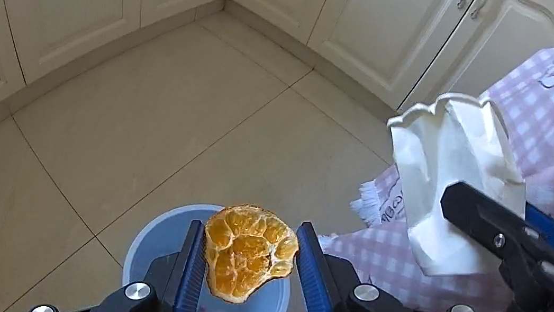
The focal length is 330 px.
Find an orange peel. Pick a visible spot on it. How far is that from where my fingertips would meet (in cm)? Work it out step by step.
Where the fingertips would meet: pixel (249, 236), depth ≈ 13.1 cm
Orange peel: pixel (249, 252), depth ≈ 11.2 cm
Ahead = object depth - fingertip depth = 11.2 - 13.1 = -1.9 cm
Right of the fingertips ≈ 0.0 cm
Down from the fingertips ≈ 0.1 cm
Distance = √(ahead² + right² + down²) = √((-1.9)² + 0.0² + 0.1²) = 1.9 cm
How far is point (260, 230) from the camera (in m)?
0.116
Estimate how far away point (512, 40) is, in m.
0.655
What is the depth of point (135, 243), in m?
0.434
